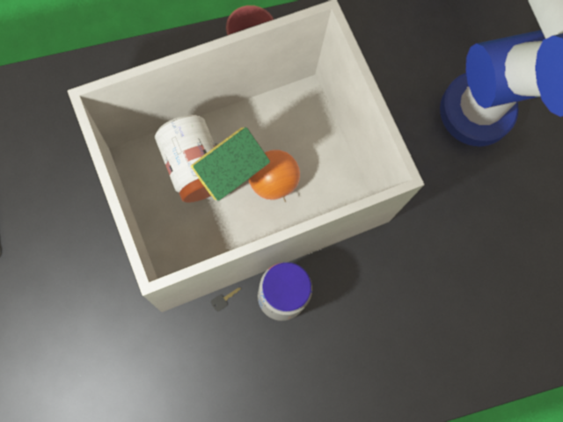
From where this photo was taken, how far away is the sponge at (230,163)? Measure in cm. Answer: 95.1 centimeters
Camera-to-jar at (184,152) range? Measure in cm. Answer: 97.5 centimeters
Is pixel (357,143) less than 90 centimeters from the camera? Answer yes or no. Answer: no
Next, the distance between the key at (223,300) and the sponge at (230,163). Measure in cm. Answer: 24.6 centimeters
